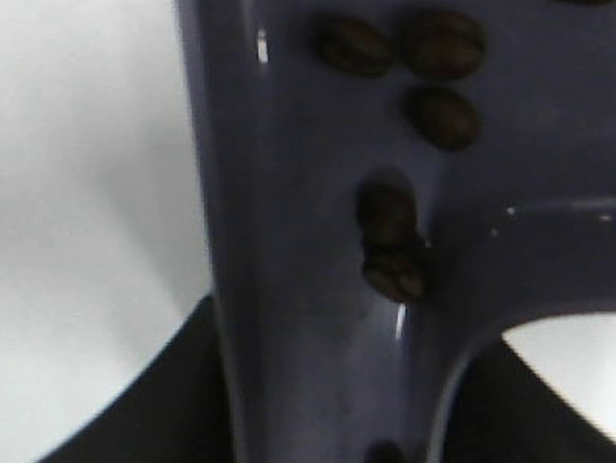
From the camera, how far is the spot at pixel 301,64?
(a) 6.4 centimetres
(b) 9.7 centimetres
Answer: b
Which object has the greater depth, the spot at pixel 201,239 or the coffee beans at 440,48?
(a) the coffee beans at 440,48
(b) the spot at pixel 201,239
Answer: b
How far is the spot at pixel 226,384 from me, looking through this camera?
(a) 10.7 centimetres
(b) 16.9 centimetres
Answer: a
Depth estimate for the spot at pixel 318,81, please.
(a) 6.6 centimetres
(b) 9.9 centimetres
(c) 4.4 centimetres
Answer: b
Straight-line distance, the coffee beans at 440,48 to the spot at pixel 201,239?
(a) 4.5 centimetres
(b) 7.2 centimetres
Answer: a
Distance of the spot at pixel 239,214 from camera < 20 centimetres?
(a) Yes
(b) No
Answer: a
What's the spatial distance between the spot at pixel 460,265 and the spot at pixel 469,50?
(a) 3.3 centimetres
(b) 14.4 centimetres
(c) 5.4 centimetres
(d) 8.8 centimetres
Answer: a
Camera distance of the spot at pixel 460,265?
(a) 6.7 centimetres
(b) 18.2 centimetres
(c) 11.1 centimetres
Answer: c
